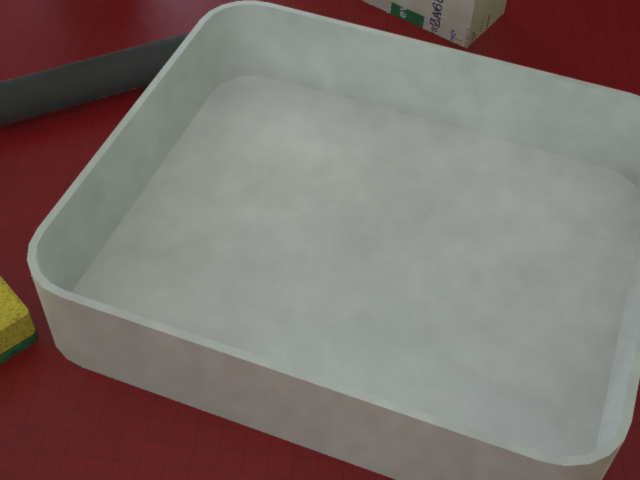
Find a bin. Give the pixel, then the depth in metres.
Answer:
(363, 249), 0.500 metres

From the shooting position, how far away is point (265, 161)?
542 mm

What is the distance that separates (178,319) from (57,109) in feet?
0.582

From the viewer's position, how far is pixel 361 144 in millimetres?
554

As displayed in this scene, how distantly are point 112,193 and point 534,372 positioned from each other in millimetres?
235

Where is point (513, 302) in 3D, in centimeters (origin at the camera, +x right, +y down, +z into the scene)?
(10.0, 3.2, 48.0)

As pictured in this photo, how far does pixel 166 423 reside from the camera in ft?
1.419

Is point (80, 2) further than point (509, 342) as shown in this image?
Yes

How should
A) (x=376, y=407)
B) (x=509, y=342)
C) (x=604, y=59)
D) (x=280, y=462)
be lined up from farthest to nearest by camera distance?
(x=604, y=59) → (x=509, y=342) → (x=280, y=462) → (x=376, y=407)

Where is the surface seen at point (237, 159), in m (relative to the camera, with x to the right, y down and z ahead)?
(-0.048, -0.047, 0.543)

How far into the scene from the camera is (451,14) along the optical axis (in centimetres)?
61.0

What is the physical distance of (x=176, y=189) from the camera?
1.726 feet

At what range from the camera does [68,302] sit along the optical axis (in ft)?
1.341

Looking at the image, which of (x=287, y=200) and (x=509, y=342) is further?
(x=287, y=200)

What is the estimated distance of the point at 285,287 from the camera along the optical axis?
18.99 inches

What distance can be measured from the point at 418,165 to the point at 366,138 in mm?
37

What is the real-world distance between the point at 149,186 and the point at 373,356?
167 millimetres

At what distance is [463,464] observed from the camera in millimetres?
385
